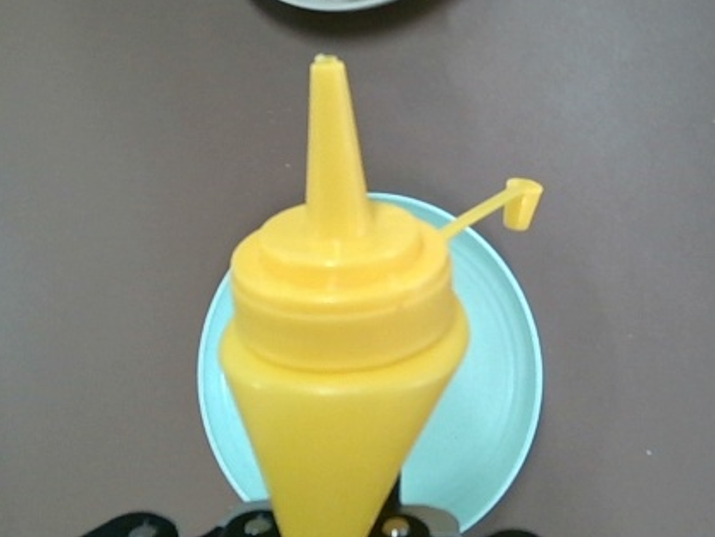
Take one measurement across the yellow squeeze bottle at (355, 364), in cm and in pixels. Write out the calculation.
Real size ≈ 3.1 cm
Endpoints: (233, 315), (437, 398)
Size in the image = √((437 - 233)² + (398 - 315)²) = 220 px
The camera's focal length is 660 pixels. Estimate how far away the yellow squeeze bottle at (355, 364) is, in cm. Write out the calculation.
Depth = focal length · real size / size in the image = 660 · 3.1 / 220 = 9.3 cm
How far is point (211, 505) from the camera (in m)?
0.40
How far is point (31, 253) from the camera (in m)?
0.46
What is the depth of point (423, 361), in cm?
9.2
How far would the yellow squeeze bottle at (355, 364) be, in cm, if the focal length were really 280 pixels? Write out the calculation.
Depth = focal length · real size / size in the image = 280 · 3.1 / 220 = 3.9 cm
